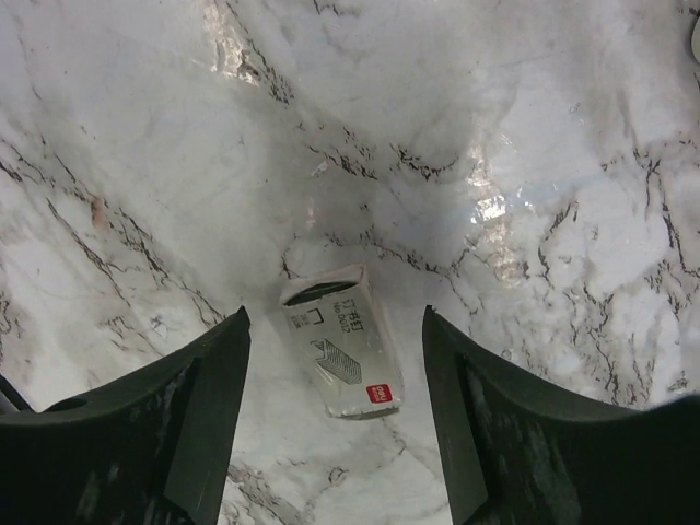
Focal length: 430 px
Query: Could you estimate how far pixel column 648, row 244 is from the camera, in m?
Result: roughly 0.14 m
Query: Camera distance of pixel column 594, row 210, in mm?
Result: roughly 140 mm
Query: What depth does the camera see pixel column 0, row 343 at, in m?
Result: roughly 0.18 m
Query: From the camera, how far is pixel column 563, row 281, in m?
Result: roughly 0.15 m
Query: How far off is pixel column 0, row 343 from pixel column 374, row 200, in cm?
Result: roughly 17 cm
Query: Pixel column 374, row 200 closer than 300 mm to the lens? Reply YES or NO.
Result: YES
